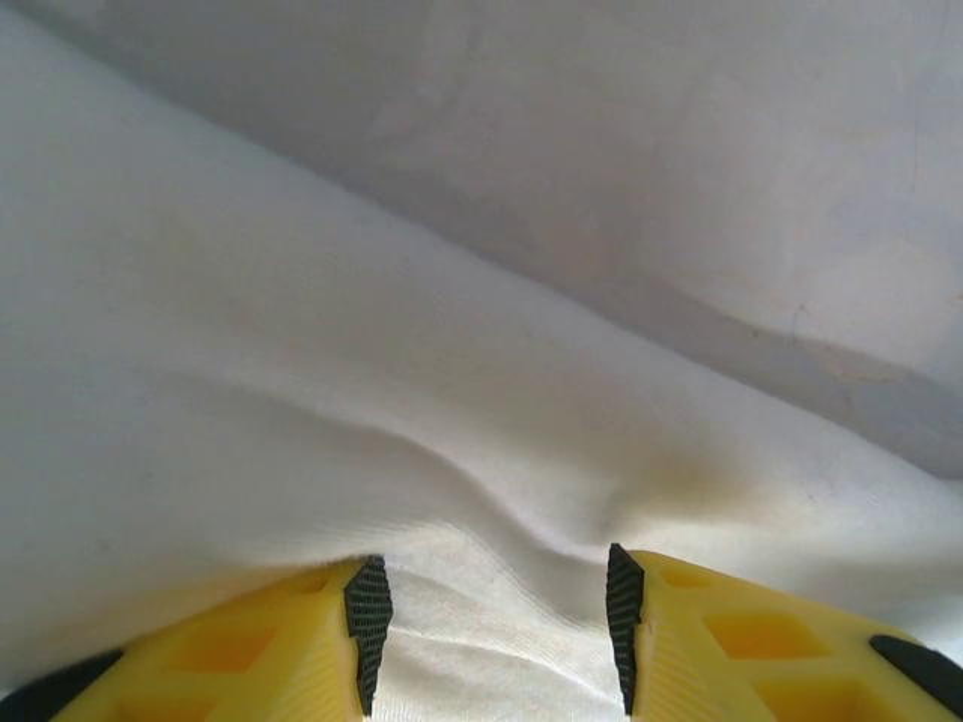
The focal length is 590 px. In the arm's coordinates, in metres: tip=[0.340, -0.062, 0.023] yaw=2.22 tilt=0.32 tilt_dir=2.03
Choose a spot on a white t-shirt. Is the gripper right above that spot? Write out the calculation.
White t-shirt: at (301, 376)
Spot straight below the gripper: (485, 563)
Offset right in the picture: about -0.023 m
Offset up in the picture: about 0.038 m
Picture right, in the arm's axes = (cos(yaw), sin(yaw)) = (cos(2.22), sin(2.22)) = (-0.605, 0.797)
Picture up, in the arm's axes = (-sin(yaw), cos(yaw)) = (-0.797, -0.605)
Move = offset right * picture right + offset up * picture up = -0.023 * (-0.605, 0.797) + 0.038 * (-0.797, -0.605) = (-0.016, -0.041) m
New position = tip + move = (0.340, -0.062) + (-0.016, -0.041) = (0.324, -0.103) m
Length of the move = sqrt((-0.016)^2 + (-0.041)^2) = 0.044 m
Lined up (within 0.02 m)? 0.044 >= 0.02, so no
